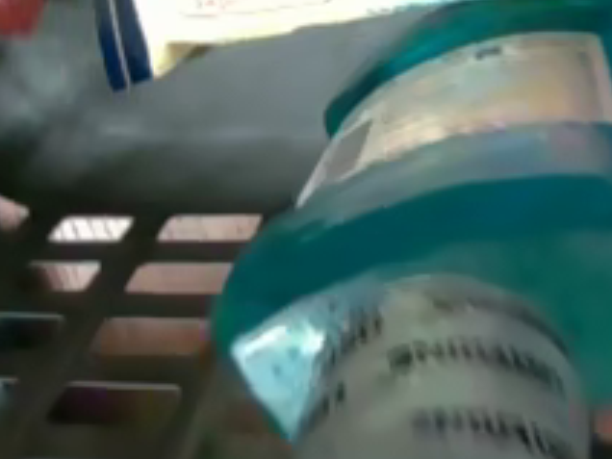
[request] What's the as-the-crow-flies distance from the spot at (593, 131) to the spot at (116, 36)? I need it in cm. Leave out the unit.
[reply] 13.4
[request] How far back from the lens is the spot at (434, 27)? I need it in cm. Leave out the unit.
[reply] 21.8
[request] Give the 3D distance separating the spot at (434, 27) and the spot at (116, 116). I need it in cm. Leave out the unit.
[reply] 9.8
[request] how far apart the spot at (601, 67) and the spot at (593, 197)
I need it in cm. Leave out the unit.
[reply] 5.6
